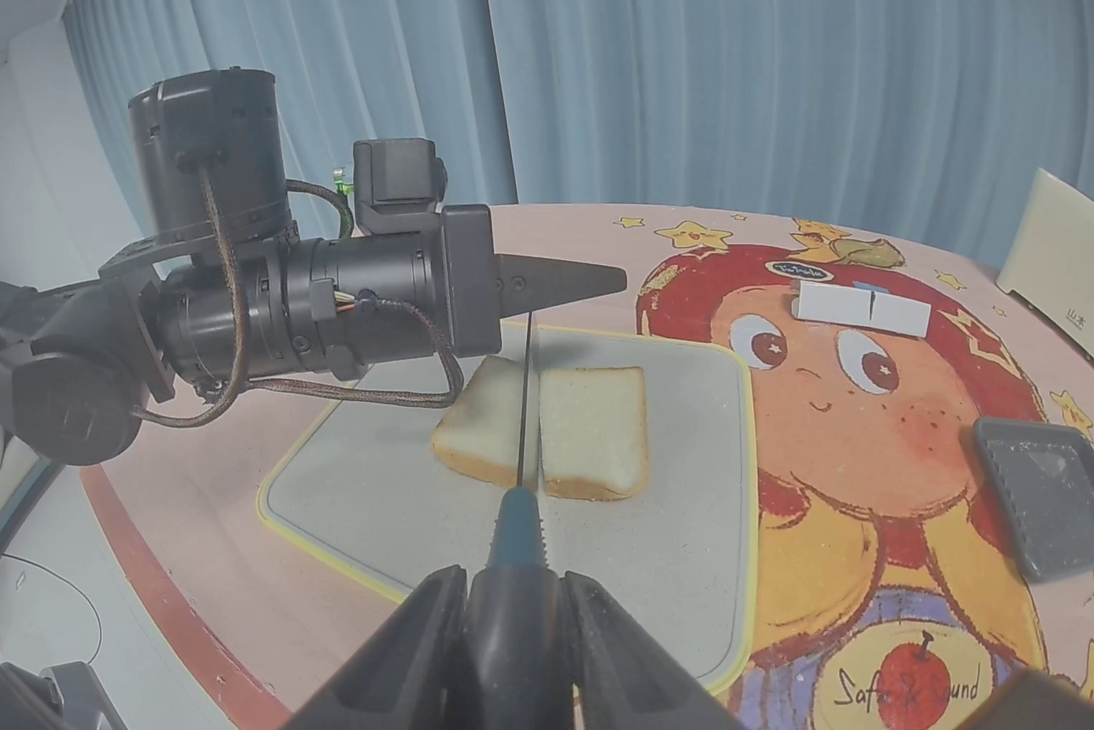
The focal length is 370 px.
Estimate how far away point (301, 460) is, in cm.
21.1
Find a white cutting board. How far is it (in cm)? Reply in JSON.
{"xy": [361, 493], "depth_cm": 18.8}
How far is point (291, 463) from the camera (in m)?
0.210
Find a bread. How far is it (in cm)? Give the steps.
Location: (595, 440)
Endpoints: (539, 436), (647, 432)
Apparent size = √((647 − 539)² + (436 − 432)²) = 108 px
Actual size ≈ 5.3 cm
Distance from the camera = focal length × actual size ÷ apparent size = 370 × 5.3 ÷ 108 = 18.2 cm
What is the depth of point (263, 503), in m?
0.191
